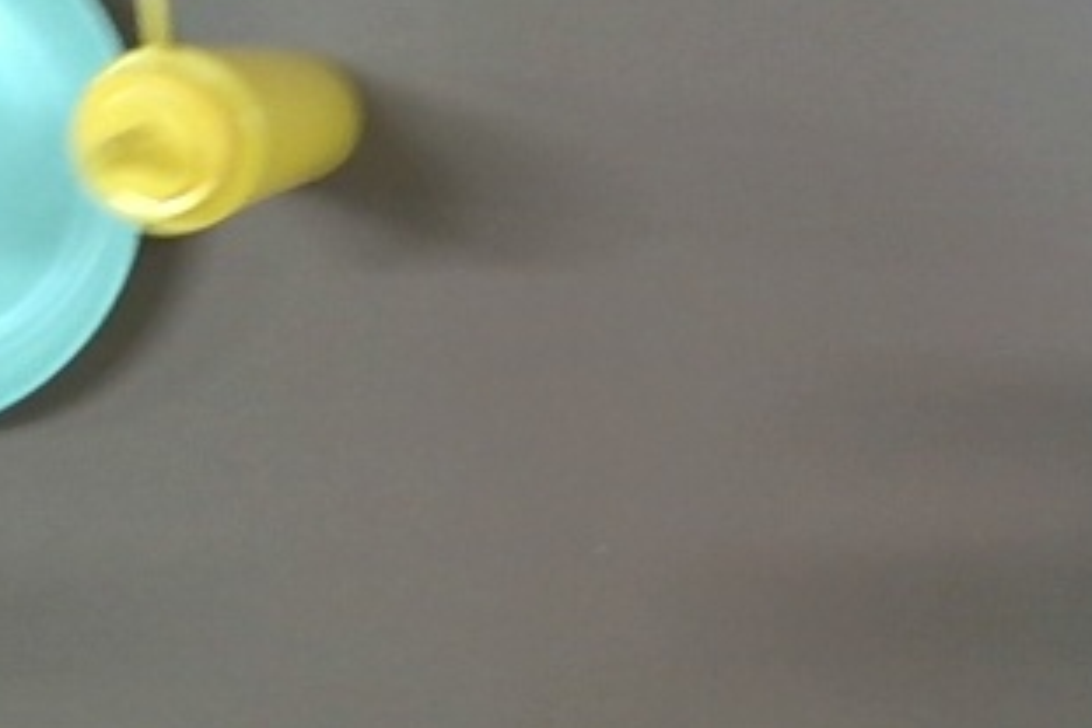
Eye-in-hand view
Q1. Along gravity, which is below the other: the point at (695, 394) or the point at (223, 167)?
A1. the point at (695, 394)

